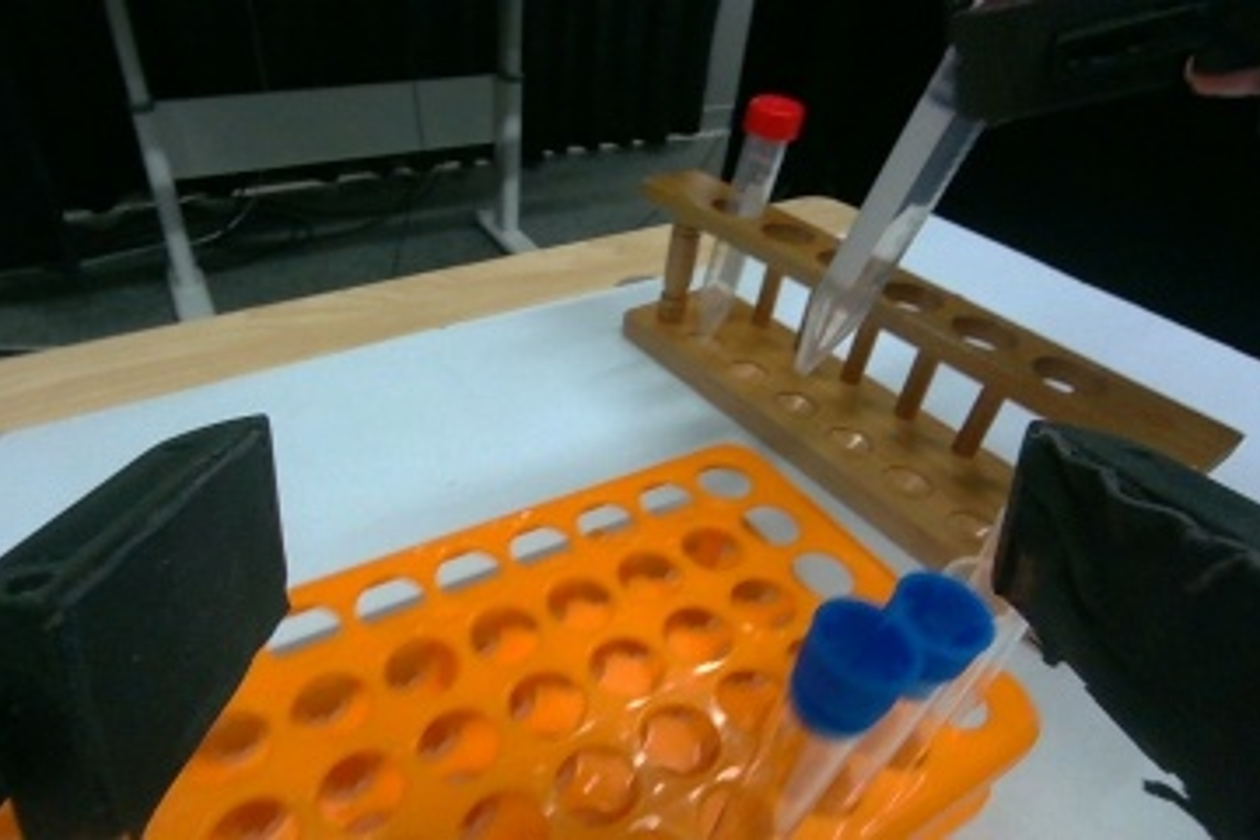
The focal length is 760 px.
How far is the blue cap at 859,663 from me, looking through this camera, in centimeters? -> Looking through the camera, the blue cap at 859,663 is about 10.9 centimeters away.
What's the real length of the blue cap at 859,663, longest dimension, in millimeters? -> In real life, the blue cap at 859,663 is about 21 millimeters long.
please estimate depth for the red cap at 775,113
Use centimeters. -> From the viewpoint of this photo, the red cap at 775,113 is 29.5 centimeters away.
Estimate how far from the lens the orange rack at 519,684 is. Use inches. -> Relative to the camera, the orange rack at 519,684 sits at a depth of 7.1 inches.
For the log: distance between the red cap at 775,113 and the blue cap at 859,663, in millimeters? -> The real-world distance between the red cap at 775,113 and the blue cap at 859,663 is approximately 245 millimeters.
